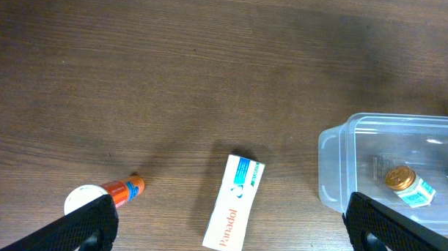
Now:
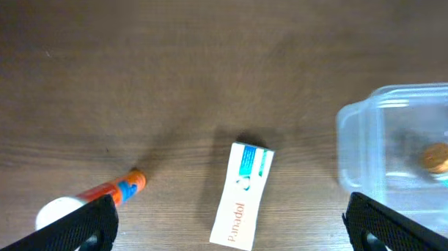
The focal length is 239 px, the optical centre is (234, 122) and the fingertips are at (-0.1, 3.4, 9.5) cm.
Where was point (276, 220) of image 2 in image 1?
[262, 229]
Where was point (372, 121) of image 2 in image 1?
[347, 144]
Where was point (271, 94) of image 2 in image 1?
[264, 115]
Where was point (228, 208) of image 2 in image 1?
[221, 214]
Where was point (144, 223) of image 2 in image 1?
[138, 227]
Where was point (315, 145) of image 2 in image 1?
[299, 162]
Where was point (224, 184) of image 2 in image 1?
[218, 193]
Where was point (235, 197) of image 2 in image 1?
[229, 204]
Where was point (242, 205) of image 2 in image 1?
[235, 212]
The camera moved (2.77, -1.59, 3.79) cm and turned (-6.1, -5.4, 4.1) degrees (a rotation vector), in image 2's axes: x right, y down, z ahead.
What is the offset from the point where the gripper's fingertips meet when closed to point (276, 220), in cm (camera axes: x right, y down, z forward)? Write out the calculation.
In image 1: (262, 229)
Lens distortion: small
Corrected for the turn = (262, 229) rotated by (6.1, 5.4, -4.1) degrees = (290, 198)
Shift in y = 198 − 220 = -22 px
Pixels from centre = 198 − 122 = 76 px
Depth = (focal length × move down − pixels from centre × move ahead) / shift = (239 × (-1.59) − 76 × 3.79) / (-22) = (-380.01 − 288.04) / (-22) = -668.05 / (-22) = 30.4 cm
Right of the camera = (x − centre x) × depth / focal length = (276 − 234) × 30.4 / 239 = 5.3 cm
Down from the camera = (y − centre y) × depth / focal length = (220 − 122) × 30.4 / 239 = 12.5 cm
From the fingertips = (right, down, depth) − fingertips = (5.3, 12.5, 30.4) − (-0.1, 3.4, 9.5) = (5.4, 9.1, 20.9) cm
Between the fingers? no
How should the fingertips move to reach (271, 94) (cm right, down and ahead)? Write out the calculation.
In image 1: (264, 115)
Lens distortion: small
Corrected for the turn = (264, 115) rotated by (6.1, 5.4, -4.1) degrees = (286, 86)
Shift in x = 286 − 271 = 15 px
Pixels from centre = 286 − 234 = 52 px
Depth = (focal length × move right − pixels from centre × move ahead) / shift = (239 × 2.77 − 52 × 3.79) / 15 = (662.03 − 197.08) / 15 = 464.95 / 15 = 31.0 cm
Right of the camera = (x − centre x) × depth / focal length = (271 − 234) × 31.0 / 239 = 4.8 cm
Down from the camera = (y − centre y) × depth / focal length = (94 − 122) × 31.0 / 239 = -3.6 cm
From the fingertips = (right, down, depth) − fingertips = (4.8, -3.6, 31.0) − (-0.1, 3.4, 9.5) = (4.9, -7.0, 21.5) cm
Between the fingers? no
